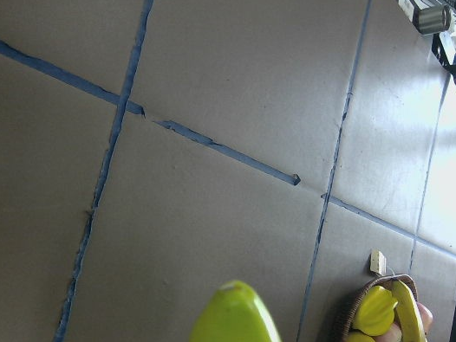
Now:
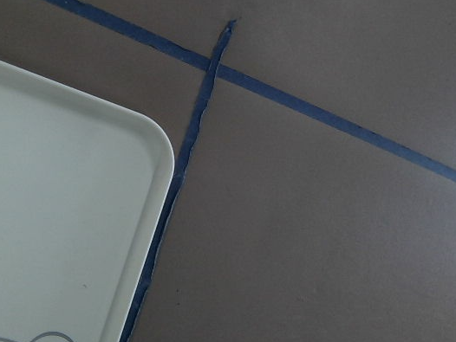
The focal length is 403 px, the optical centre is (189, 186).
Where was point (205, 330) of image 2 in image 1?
out of view
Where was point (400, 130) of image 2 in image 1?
out of view
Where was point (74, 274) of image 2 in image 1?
out of view
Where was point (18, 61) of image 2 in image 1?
out of view
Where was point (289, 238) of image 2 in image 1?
out of view
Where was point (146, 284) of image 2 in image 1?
out of view
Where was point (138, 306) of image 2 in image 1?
out of view
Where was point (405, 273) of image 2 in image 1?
out of view
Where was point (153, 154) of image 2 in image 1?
out of view
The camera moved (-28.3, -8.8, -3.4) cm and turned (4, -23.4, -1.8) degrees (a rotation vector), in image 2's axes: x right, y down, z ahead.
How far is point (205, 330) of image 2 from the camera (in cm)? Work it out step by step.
Match in image 1: out of view, so can't triangulate
Depth by eye ≈ 30.3 cm
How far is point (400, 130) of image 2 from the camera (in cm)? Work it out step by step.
Match in image 1: out of view, so can't triangulate
Depth by eye ≈ 35.0 cm
